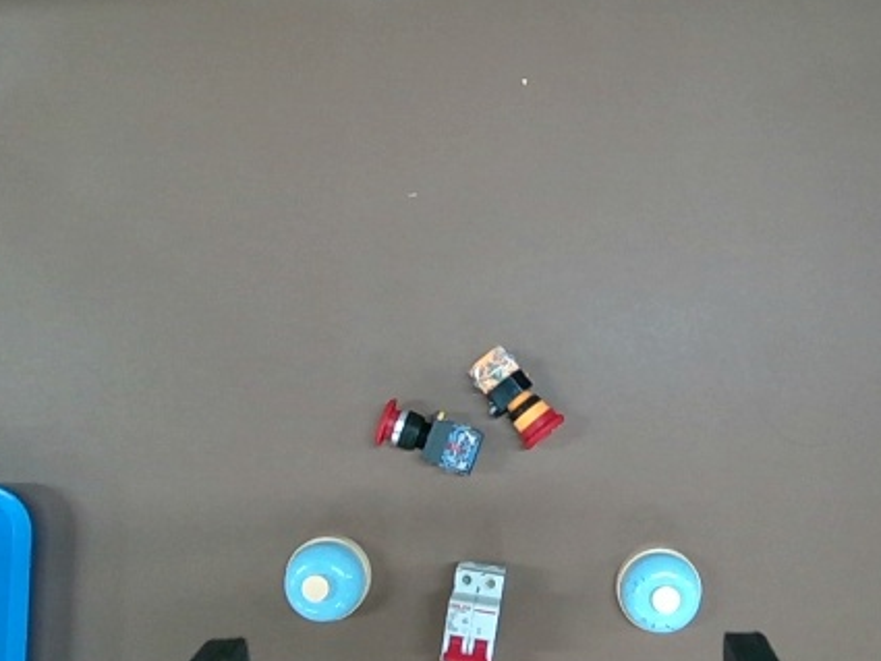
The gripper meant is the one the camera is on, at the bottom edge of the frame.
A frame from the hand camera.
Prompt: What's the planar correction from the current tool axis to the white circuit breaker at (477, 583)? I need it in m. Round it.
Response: 0.03 left / 0.15 down

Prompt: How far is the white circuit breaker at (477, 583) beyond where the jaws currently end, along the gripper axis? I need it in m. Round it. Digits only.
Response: 0.40

